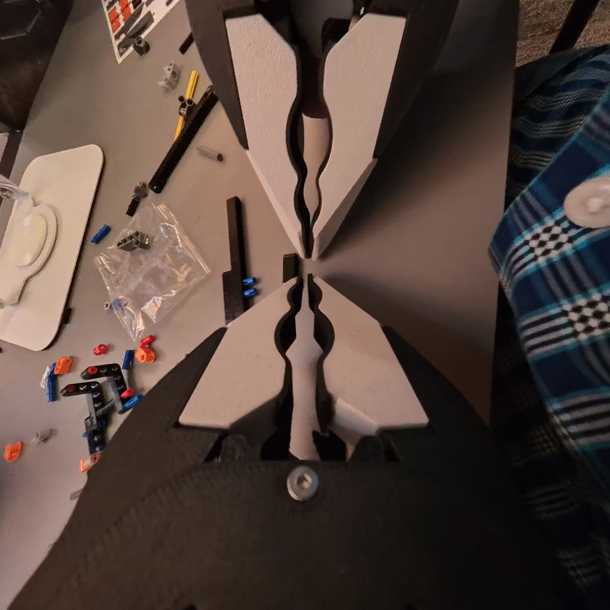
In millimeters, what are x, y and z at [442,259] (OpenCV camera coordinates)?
(73, -24, 136)

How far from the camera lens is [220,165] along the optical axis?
20.9 cm

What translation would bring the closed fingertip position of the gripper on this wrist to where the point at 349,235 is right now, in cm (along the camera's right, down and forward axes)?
(2.7, -2.7, 0.5)

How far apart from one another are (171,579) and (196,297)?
17.5 centimetres

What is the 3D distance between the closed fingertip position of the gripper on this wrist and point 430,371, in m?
0.091

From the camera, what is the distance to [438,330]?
13.1 cm

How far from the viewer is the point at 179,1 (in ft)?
0.884

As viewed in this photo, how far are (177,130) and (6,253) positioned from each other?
0.921 feet

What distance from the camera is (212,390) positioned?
72mm

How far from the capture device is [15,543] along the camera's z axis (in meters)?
0.225

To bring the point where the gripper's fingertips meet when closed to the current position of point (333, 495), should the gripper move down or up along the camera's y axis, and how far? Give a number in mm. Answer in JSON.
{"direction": "down", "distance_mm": 51}

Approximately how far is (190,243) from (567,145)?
0.210 metres

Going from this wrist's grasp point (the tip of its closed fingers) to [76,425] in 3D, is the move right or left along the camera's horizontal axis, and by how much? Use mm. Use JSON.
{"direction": "left", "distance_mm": 198}

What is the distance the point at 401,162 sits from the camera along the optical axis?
153 millimetres

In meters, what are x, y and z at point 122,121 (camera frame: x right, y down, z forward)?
(-0.195, -0.196, 0.273)

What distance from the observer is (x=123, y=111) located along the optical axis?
10.85 inches

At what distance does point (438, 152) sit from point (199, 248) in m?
0.174

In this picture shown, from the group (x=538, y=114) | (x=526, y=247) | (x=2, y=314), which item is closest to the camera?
(x=526, y=247)

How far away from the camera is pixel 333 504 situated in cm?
4.6

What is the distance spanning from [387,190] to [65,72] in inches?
19.04

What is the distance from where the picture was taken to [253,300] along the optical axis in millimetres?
176

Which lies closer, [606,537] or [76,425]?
[606,537]

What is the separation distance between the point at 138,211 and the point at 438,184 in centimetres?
25.1

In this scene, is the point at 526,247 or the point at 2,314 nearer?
the point at 526,247

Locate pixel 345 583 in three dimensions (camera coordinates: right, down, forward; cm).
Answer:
(0.6, 4.2, 3.8)

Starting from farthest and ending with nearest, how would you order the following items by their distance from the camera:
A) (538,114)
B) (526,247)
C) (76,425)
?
(76,425)
(538,114)
(526,247)

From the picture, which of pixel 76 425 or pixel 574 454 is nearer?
pixel 574 454
